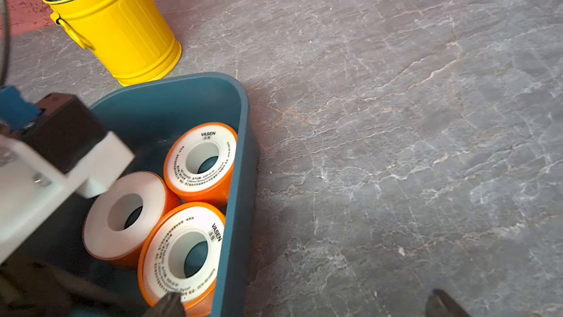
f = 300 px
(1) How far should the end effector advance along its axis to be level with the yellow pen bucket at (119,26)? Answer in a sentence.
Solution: The axial distance from the jaws to the yellow pen bucket at (119,26) is 27.5 centimeters.
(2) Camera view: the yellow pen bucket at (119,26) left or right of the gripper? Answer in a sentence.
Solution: The lateral correction needed for the yellow pen bucket at (119,26) is to the left.
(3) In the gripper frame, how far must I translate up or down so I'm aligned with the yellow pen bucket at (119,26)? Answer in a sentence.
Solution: Viewed through the wrist-mounted camera, the yellow pen bucket at (119,26) is displaced vertically from the gripper's boresight by 4.6 centimeters up.
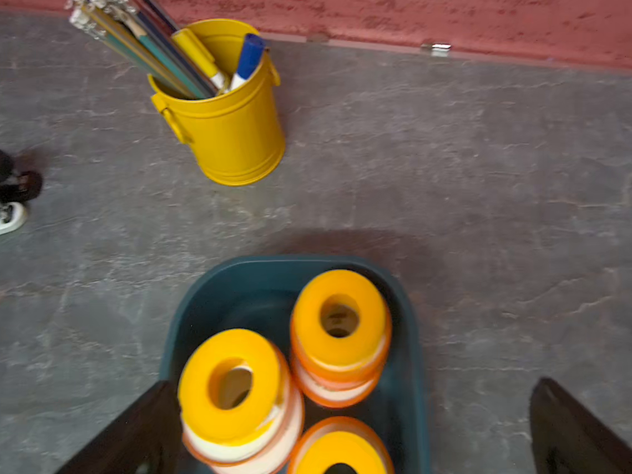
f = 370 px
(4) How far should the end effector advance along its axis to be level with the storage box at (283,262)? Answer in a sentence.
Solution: The axial distance from the jaws to the storage box at (283,262) is 16.0 centimeters.
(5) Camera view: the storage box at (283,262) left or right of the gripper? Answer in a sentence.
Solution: The lateral correction needed for the storage box at (283,262) is to the left.
